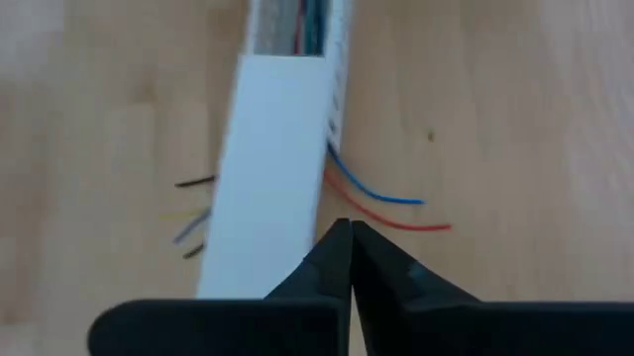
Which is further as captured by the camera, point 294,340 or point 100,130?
point 100,130

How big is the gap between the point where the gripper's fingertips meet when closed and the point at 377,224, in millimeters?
85

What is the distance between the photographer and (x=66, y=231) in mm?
235

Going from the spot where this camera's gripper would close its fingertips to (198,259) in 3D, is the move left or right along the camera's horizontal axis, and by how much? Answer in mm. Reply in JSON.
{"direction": "left", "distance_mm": 91}

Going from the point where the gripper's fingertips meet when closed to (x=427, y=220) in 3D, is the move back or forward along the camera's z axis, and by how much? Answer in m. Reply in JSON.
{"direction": "forward", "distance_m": 0.077}

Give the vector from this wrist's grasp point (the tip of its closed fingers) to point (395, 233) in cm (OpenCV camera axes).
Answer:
(3.2, 1.3, 7.8)

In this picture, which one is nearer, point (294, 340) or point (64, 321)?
point (294, 340)

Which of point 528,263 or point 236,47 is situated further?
point 236,47

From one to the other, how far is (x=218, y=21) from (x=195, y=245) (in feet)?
0.56

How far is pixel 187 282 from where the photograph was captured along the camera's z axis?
20.6cm

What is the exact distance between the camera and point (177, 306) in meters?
0.04

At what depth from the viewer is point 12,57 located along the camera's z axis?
28.5cm

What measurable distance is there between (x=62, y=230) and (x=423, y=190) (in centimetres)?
25.8

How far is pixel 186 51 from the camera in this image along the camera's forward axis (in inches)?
9.76

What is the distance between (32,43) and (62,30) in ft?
0.10

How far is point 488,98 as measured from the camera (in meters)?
0.19

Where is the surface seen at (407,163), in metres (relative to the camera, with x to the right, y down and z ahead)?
(0.052, -0.009, 0.195)

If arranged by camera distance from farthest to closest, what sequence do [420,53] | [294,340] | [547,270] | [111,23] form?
[111,23] → [420,53] → [547,270] → [294,340]

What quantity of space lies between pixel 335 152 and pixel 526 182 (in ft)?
0.36

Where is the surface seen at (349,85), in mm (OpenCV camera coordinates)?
(18, -63, 215)

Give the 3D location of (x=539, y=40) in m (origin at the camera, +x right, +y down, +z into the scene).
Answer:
(0.132, -0.085, 0.193)

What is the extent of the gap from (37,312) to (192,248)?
0.13 meters

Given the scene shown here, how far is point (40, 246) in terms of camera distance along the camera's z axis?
0.24 meters

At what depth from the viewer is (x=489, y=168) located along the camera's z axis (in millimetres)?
185

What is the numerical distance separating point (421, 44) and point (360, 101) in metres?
0.06

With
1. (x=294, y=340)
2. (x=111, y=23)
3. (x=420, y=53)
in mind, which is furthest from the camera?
(x=111, y=23)

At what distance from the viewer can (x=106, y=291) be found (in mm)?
216
